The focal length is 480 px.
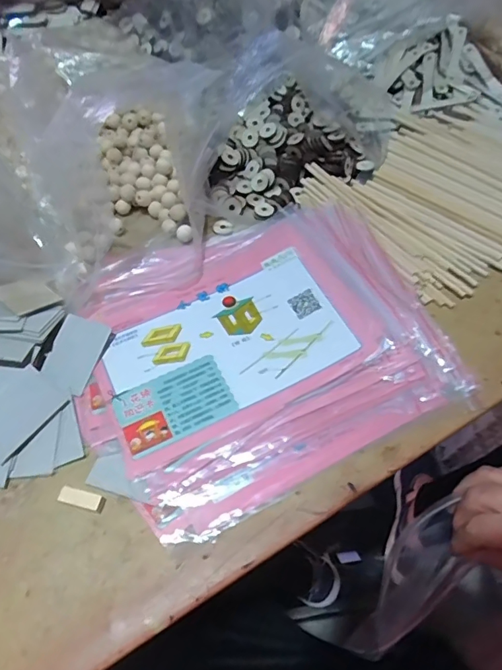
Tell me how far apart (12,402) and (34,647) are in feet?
0.559

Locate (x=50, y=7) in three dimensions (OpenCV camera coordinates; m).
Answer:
(-0.251, -0.410, 0.600)

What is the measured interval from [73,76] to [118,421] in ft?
1.070

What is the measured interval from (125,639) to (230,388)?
0.179m

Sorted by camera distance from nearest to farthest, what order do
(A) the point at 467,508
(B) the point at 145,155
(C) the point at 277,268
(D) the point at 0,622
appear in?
(D) the point at 0,622 → (A) the point at 467,508 → (C) the point at 277,268 → (B) the point at 145,155

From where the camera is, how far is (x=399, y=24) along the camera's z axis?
1.768ft

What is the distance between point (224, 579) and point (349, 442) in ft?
0.426

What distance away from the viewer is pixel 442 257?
44.1 cm

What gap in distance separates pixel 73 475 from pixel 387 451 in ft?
0.759

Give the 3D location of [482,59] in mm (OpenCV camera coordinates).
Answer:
(247, -294, 511)

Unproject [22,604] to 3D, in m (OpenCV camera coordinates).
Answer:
(-0.149, 0.176, 0.312)

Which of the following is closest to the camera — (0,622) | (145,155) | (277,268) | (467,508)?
(0,622)

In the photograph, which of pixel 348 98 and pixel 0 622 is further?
pixel 348 98

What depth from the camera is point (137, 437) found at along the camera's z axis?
1.178 ft

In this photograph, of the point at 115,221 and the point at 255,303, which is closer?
the point at 255,303

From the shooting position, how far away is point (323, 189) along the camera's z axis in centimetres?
47.2

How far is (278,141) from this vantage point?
49.5 centimetres

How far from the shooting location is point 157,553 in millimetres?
324

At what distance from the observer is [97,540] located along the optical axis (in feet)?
1.083

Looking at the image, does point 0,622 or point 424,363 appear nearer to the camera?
point 0,622

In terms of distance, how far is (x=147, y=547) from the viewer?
12.83 inches

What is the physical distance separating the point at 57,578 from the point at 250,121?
1.477ft

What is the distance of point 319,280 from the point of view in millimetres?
416
